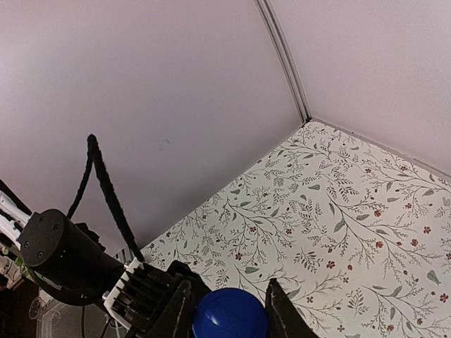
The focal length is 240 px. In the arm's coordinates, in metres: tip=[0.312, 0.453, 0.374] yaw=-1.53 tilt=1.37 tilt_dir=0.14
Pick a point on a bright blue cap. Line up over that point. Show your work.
Bright blue cap: pixel (227, 313)
Where the gripper would land: (229, 290)
Gap right in the picture ≈ 0.003 m
Gap up in the picture ≈ -0.013 m
Picture right, in the arm's axes = (cos(yaw), sin(yaw)) = (cos(-1.53), sin(-1.53)) = (0.041, -0.999)
Picture up, in the arm's axes = (-sin(yaw), cos(yaw)) = (0.999, 0.041)
Move = gap right * picture right + gap up * picture up = 0.003 * (0.041, -0.999) + (-0.013) * (0.999, 0.041) = (-0.013, -0.004) m
Goal = tip + move = (0.312, 0.453) + (-0.013, -0.004) = (0.299, 0.449) m
Distance to move = sqrt((-0.013)^2 + (-0.004)^2) = 0.014 m
Lined up to begin with (within 0.02 m)? 0.014 < 0.02, so yes
